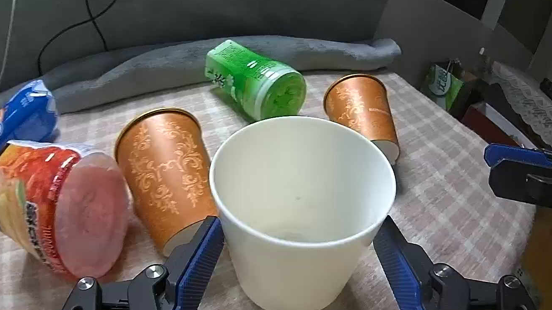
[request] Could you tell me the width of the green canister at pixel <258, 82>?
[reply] Around 6.1 centimeters across.
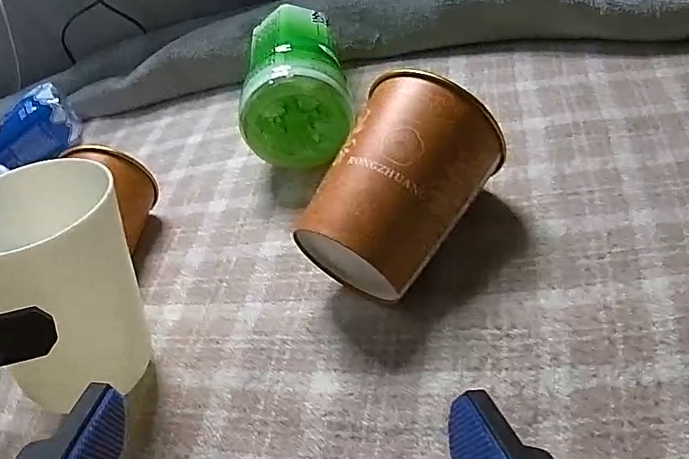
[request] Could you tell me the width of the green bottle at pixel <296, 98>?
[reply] Around 6.1 centimeters across.
